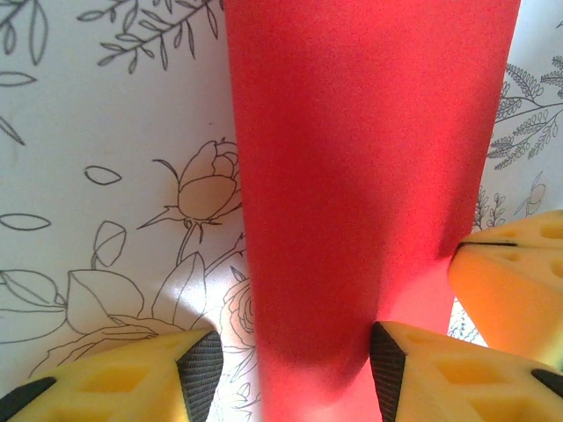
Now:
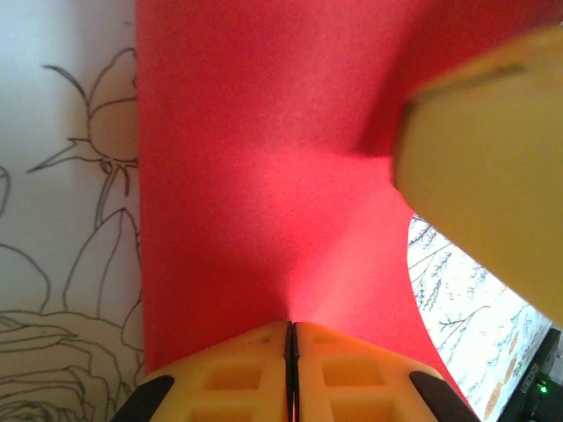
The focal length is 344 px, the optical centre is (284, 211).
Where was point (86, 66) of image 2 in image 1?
[180, 157]
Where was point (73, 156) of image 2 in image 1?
[166, 217]
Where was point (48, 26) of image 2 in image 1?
[158, 134]
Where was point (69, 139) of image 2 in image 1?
[164, 206]
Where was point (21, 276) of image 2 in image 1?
[127, 294]
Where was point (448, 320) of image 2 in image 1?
hidden
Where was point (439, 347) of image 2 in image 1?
hidden
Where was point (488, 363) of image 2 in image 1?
hidden
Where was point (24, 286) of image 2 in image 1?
[128, 300]
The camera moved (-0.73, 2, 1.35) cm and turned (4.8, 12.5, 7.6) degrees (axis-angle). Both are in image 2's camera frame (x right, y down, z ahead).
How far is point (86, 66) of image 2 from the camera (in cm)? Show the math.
Match in image 1: (180, 157)
Lens distortion: small
Without the rotation = (180, 157) rotated by (-4.8, -12.5, -7.6) degrees = (87, 203)
Shift in y = 203 - 66 = 137 px
Pixels from centre = 203 - 211 = -8 px
Depth = (focal length × move down - pixels from centre × move ahead) / shift = (344 × 2 - (-8) × 1.35) / 137 = (688 - (-10.8)) / 137 = 698.8 / 137 = 5.1 cm
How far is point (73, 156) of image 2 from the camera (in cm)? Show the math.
Match in image 1: (166, 217)
Lens distortion: small
Without the rotation = (166, 217) rotated by (-4.8, -12.5, -7.6) degrees = (77, 271)
Shift in y = 271 - 156 = 115 px
Pixels from centre = 271 - 211 = 60 px
Depth = (focal length × move down - pixels from centre × move ahead) / shift = (344 × 2 - 60 × 1.35) / 115 = (688 - 81) / 115 = 607 / 115 = 5.3 cm
